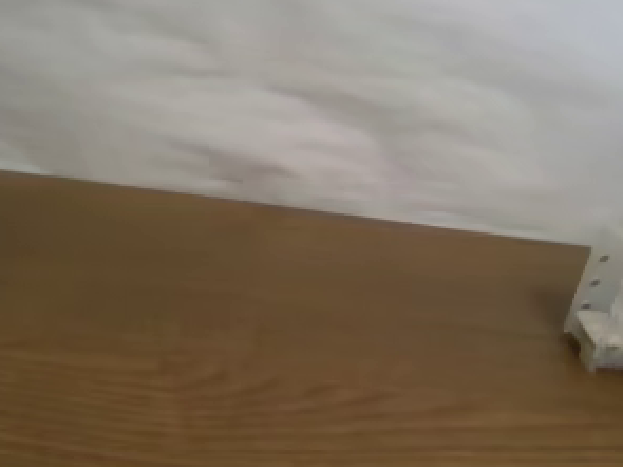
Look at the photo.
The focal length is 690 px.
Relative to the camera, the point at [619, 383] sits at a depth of 0.45 metres.
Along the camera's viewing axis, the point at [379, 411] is 0.40 metres out.
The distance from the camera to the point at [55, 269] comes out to 0.49 metres.
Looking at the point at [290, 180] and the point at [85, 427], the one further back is the point at [290, 180].
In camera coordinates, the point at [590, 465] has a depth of 0.38 metres.
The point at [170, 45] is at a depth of 0.59 metres.
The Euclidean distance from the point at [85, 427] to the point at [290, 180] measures 0.34 metres.
